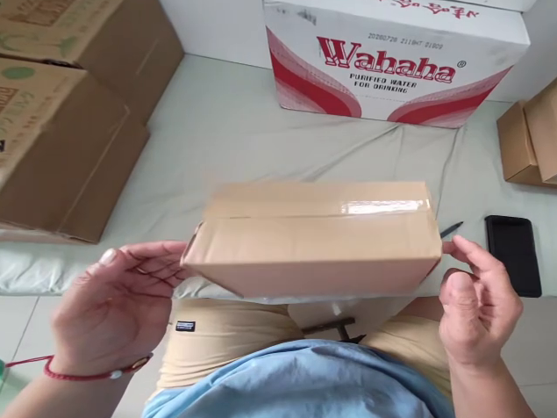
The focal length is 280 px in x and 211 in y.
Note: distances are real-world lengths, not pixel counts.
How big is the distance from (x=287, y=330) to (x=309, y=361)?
130 mm

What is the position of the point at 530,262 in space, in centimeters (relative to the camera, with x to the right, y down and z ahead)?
(37.8, 10.6, 32.6)

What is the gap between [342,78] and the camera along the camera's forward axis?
16.79 inches

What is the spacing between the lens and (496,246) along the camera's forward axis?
0.349 metres

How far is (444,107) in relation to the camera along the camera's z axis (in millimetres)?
433

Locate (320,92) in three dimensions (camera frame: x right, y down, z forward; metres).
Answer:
(0.071, -0.242, 0.464)

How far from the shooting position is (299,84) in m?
0.460

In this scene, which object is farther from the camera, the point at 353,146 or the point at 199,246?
the point at 353,146

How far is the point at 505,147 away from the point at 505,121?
71 mm

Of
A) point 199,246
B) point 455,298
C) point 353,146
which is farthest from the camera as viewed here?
point 353,146

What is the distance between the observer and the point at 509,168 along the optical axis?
0.402 m

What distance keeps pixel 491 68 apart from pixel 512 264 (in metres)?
0.374

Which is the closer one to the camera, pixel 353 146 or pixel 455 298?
pixel 455 298

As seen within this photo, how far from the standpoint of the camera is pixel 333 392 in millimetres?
279

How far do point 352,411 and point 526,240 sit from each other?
1.267 ft

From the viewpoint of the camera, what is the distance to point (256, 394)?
291 millimetres

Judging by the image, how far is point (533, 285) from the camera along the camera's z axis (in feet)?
1.018

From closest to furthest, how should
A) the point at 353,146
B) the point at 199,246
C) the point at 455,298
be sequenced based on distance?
1. the point at 455,298
2. the point at 199,246
3. the point at 353,146

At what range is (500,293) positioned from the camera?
172 mm

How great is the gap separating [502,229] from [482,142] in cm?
23.2

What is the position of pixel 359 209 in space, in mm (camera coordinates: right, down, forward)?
(71, 0, 238)

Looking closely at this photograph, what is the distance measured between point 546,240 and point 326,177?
0.388m
